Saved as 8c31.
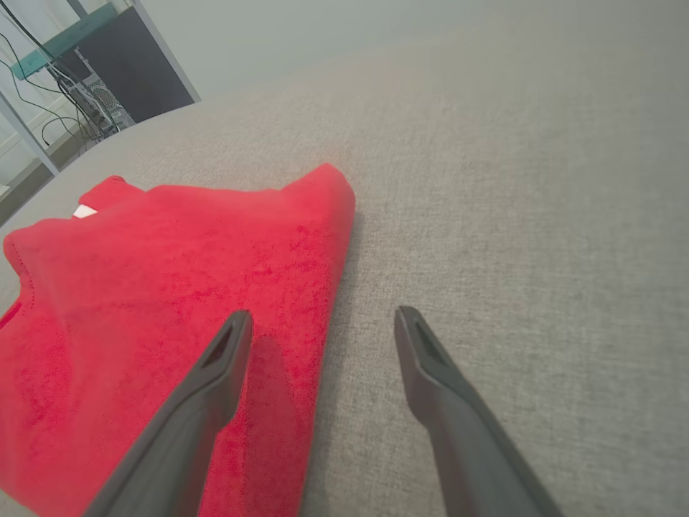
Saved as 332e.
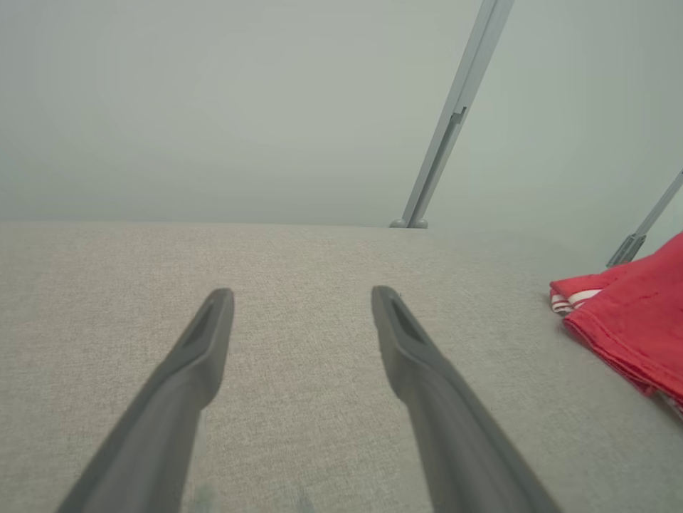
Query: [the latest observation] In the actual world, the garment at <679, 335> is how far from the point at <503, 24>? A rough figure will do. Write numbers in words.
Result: sixty-eight centimetres
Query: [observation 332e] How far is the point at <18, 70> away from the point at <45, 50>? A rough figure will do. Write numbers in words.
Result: five centimetres
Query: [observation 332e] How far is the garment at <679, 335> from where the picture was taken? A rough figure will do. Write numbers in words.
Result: thirty-two centimetres
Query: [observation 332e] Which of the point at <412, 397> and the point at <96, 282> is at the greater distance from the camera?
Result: the point at <96, 282>
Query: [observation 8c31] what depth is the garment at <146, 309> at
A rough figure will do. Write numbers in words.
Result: fifteen centimetres
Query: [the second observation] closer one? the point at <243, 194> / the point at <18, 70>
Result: the point at <18, 70>
